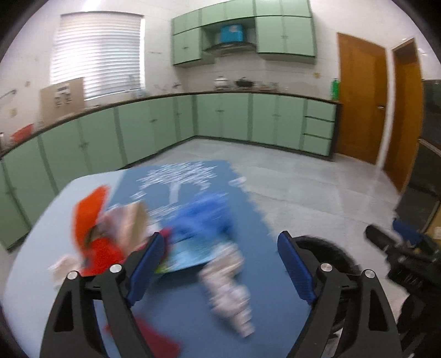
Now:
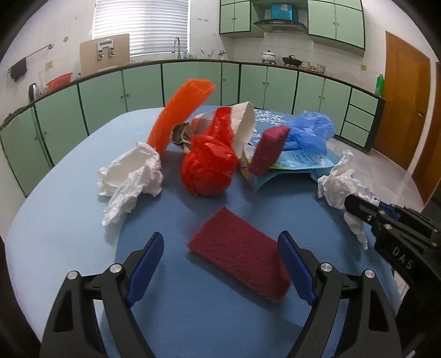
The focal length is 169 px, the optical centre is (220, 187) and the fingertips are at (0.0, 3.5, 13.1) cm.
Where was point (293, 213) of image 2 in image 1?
[181, 307]
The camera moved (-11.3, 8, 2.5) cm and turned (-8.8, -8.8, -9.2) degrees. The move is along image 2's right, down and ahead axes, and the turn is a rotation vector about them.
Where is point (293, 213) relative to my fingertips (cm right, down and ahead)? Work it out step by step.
Same point in image 1: (181, 307)
Lens distortion: too large to triangulate
Depth ≈ 16.4 cm
Right of the camera ≈ 7.7 cm
Down from the camera ≈ 2.8 cm
Offset = (right, down, depth) − fingertips = (7.7, 2.8, 16.4) − (0.0, 3.5, 13.1) = (7.7, -0.7, 3.3) cm
Between the fingers? no
